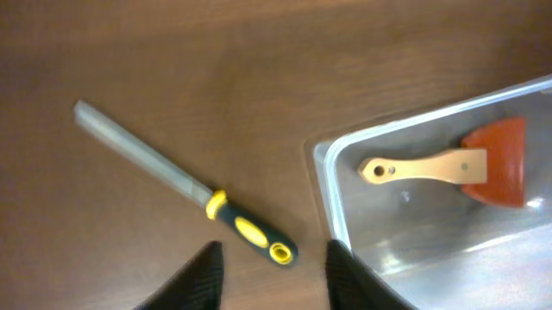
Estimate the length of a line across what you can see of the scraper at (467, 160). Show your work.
Actual size ≈ 16.7 cm
Edges: (366, 159), (524, 162)
Size in pixels = √((524 - 366)² + (162 - 159)²) = 158 px
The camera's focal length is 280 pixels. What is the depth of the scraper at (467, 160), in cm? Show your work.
Depth = focal length · actual size / size in pixels = 280 · 16.7 / 158 = 29.6 cm
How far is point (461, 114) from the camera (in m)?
0.293
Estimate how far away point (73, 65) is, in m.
0.262
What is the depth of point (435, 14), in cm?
28.4
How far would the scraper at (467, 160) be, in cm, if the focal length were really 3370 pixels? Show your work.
Depth = focal length · actual size / size in pixels = 3370 · 16.7 / 158 = 356.2 cm
